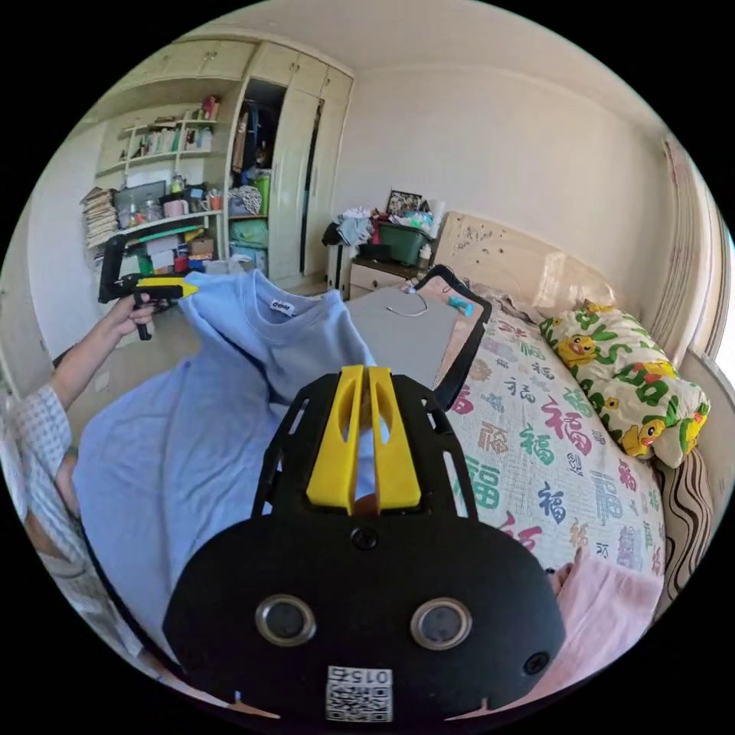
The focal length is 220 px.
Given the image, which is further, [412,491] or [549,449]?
[549,449]

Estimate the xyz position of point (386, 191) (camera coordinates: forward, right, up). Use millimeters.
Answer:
(1690, 193, 1773)

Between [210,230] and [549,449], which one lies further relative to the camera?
[210,230]

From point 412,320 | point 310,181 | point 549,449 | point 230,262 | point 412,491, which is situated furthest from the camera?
point 310,181

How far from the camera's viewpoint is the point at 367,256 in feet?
5.419

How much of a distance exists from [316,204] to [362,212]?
2.377 feet

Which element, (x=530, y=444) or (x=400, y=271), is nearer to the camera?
(x=530, y=444)

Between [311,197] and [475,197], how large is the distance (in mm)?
1593

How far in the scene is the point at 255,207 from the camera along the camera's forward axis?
4.826 feet

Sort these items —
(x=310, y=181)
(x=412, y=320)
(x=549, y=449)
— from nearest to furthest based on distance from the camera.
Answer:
1. (x=549, y=449)
2. (x=412, y=320)
3. (x=310, y=181)

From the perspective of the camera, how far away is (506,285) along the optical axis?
56.71 inches

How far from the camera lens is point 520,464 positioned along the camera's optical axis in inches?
13.46

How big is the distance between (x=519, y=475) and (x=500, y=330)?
837 mm

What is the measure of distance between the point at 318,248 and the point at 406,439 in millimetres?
2670

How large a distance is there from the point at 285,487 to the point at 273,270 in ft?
7.900

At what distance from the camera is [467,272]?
156.6 cm

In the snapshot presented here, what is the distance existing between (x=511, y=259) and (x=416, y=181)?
111.9cm

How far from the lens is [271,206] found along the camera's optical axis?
5.099ft

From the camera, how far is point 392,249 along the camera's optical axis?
161.6 centimetres

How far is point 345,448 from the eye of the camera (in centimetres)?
7.4

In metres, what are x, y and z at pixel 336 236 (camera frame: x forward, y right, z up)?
(1.601, -0.252, 1.135)

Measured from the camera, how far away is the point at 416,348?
639 millimetres

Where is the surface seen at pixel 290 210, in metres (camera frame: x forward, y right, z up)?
(1.721, -0.752, 1.589)
